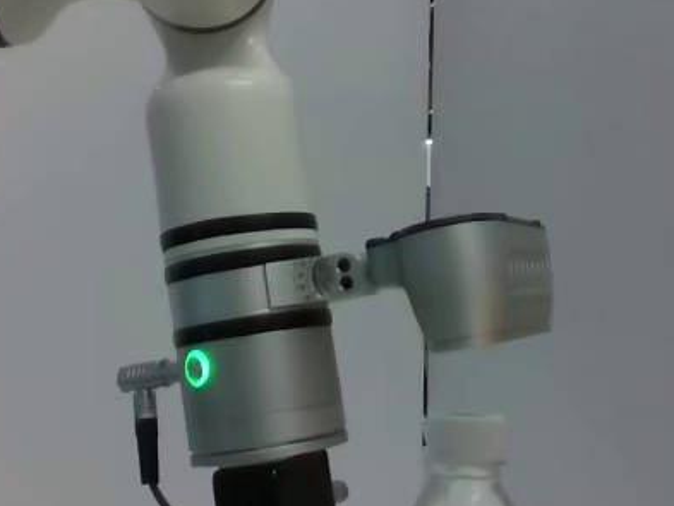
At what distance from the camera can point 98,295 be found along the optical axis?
0.850 meters

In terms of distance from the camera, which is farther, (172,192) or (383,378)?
(383,378)

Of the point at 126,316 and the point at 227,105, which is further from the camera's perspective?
the point at 126,316

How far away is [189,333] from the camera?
321 millimetres

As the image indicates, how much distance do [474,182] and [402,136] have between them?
9.1cm

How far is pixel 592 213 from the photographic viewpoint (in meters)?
0.796

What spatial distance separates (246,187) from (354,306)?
629 millimetres

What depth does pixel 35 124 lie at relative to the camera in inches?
32.81

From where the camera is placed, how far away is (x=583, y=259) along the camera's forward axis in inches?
31.64

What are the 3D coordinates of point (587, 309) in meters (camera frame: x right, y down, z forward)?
(0.192, 0.043, 0.797)

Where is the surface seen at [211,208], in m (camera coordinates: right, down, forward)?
(-0.038, -0.014, 0.319)

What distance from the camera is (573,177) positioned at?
817 millimetres

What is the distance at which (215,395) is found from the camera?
31.4cm

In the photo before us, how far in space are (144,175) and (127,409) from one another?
0.193 meters

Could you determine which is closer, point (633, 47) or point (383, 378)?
point (633, 47)

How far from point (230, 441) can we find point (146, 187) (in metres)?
0.582

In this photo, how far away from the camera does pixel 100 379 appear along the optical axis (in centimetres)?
84.9

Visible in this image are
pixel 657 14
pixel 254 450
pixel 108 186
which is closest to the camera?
pixel 254 450

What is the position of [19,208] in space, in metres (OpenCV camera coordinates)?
(-0.251, -0.035, 0.826)

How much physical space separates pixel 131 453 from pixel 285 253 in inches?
23.01

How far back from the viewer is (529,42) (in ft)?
2.857

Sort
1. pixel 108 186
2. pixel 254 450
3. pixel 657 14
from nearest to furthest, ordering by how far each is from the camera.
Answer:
1. pixel 254 450
2. pixel 657 14
3. pixel 108 186

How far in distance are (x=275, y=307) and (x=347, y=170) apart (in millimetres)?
640
